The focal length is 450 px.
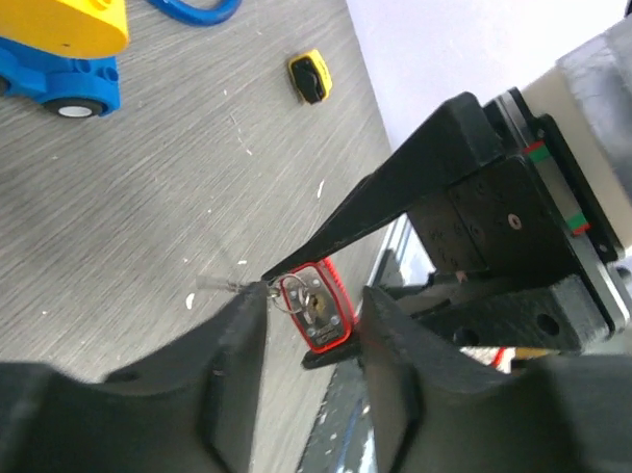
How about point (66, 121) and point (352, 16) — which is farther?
point (352, 16)

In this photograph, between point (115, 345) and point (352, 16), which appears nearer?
point (115, 345)

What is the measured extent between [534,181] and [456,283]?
66mm

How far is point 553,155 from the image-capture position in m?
0.13

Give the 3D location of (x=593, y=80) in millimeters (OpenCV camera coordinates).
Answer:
(54, -30, 86)

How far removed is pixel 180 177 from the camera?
308 millimetres

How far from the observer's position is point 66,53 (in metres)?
0.20

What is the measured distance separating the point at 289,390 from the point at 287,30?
36.2 centimetres

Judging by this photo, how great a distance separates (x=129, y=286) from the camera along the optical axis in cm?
26.1

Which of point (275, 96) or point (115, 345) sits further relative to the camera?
point (275, 96)

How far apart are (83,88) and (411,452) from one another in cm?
22.1

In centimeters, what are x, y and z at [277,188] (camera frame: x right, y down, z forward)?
(-3.5, -4.4, 41.6)

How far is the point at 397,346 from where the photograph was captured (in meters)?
0.09

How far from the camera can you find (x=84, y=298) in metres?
0.24

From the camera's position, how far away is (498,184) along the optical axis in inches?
5.72

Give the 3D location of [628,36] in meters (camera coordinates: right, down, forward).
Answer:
(0.057, -0.036, 0.080)

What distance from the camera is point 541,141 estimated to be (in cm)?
13.3

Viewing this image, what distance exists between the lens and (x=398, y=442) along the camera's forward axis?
7.9cm

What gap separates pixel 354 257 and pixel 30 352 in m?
0.39

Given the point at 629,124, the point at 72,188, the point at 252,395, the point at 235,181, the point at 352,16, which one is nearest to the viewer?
the point at 629,124

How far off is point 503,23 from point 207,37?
18.28 inches

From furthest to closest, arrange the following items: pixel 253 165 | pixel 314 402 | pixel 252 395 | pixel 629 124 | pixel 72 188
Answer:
pixel 314 402
pixel 253 165
pixel 72 188
pixel 252 395
pixel 629 124

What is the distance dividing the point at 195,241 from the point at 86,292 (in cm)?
8.9
